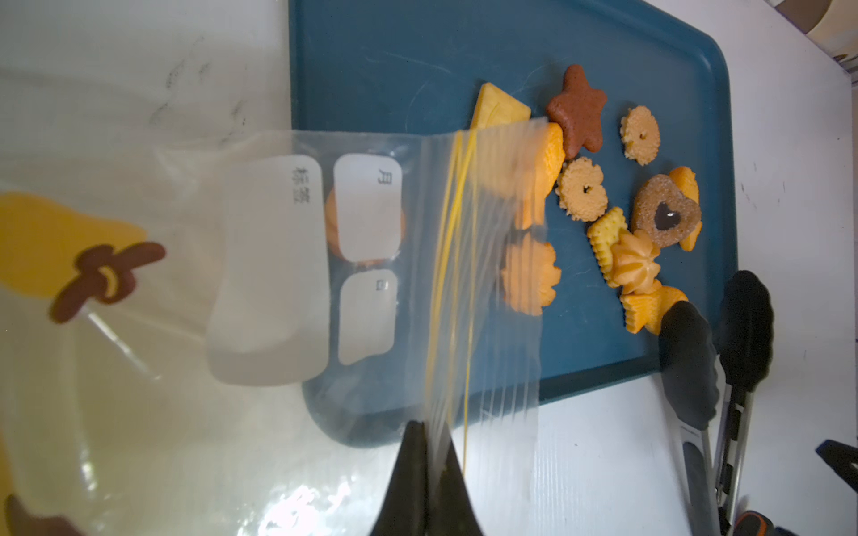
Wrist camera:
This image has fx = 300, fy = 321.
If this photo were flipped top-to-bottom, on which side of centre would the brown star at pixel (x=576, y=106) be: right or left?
Right

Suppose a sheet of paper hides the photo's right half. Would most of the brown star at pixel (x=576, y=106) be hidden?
Yes

